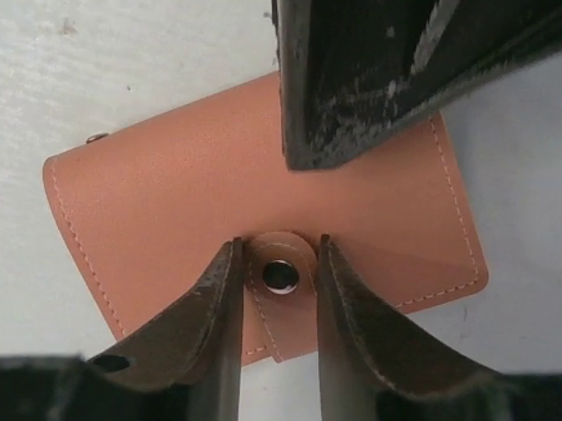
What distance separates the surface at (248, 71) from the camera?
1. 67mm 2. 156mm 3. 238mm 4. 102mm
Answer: 2
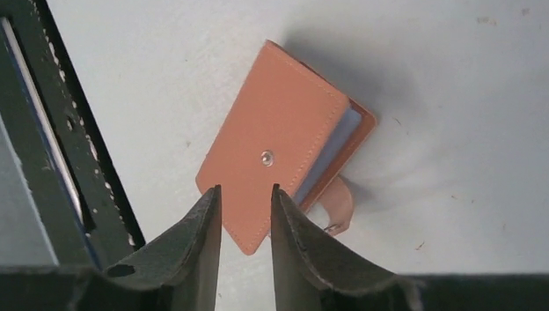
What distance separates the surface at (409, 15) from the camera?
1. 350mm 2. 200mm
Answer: 2
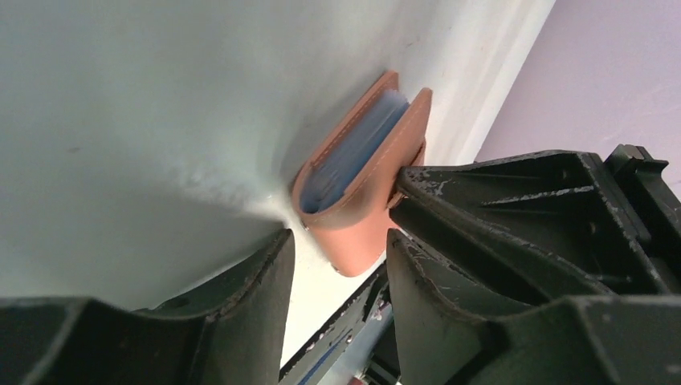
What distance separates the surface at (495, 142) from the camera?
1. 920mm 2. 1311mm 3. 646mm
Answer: 3
